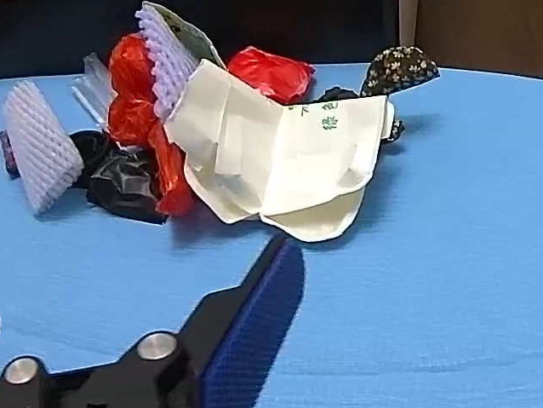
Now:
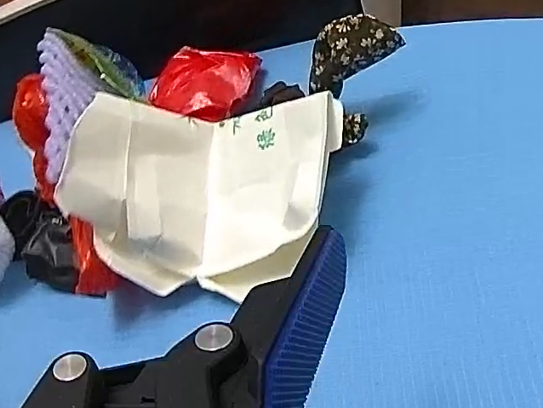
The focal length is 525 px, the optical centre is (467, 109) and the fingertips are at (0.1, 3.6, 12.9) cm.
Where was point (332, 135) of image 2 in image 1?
[385, 127]
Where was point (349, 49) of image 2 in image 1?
[400, 71]
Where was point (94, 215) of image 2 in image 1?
[191, 148]
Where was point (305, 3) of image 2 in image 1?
[347, 35]
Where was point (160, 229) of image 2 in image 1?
[240, 171]
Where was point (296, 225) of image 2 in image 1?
[351, 184]
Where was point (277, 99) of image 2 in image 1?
[340, 96]
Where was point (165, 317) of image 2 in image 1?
[223, 243]
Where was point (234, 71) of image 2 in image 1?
[294, 73]
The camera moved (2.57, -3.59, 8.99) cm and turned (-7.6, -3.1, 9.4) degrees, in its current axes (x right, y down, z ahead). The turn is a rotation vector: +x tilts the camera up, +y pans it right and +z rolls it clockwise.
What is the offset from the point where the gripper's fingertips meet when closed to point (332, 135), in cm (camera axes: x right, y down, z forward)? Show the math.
Match in image 1: (385, 127)
Lens distortion: small
With the camera's turn undone = (385, 127) rotated by (7.6, 3.1, -9.4) degrees = (412, 68)
Shift in x = 412 - 332 = 80 px
Pixels from centre = 412 - 467 = -55 px
Depth = (focal length * move right - pixels from centre * move ahead) / shift = (525 * 2.57 - (-55) * 8.99) / 80 = (1349.25 - (-494.45)) / 80 = 1843.7 / 80 = 23.0 cm
Right of the camera ≈ -6.1 cm
Down from the camera ≈ 1.1 cm
From the fingertips = (right, down, depth) - fingertips = (-6.1, 1.1, 23.0) - (0.1, 3.6, 12.9) = (-6.2, -2.5, 10.1) cm
Would closing now pinch that exact spot? no
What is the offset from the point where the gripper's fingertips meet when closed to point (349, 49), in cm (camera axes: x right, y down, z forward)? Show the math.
Match in image 1: (400, 71)
Lens distortion: small
With the camera's turn undone = (400, 71) rotated by (7.6, 3.1, -9.4) degrees = (417, 10)
Shift in x = 417 - 349 = 68 px
Pixels from centre = 417 - 467 = -50 px
Depth = (focal length * move right - pixels from centre * move ahead) / shift = (525 * 2.57 - (-50) * 8.99) / 68 = (1349.25 - (-449.5)) / 68 = 1798.75 / 68 = 26.5 cm
Right of the camera ≈ -6.1 cm
Down from the camera ≈ -3.1 cm
From the fingertips = (right, down, depth) - fingertips = (-6.1, -3.1, 26.5) - (0.1, 3.6, 12.9) = (-6.2, -6.7, 13.6) cm
Would closing now pinch that exact spot? no
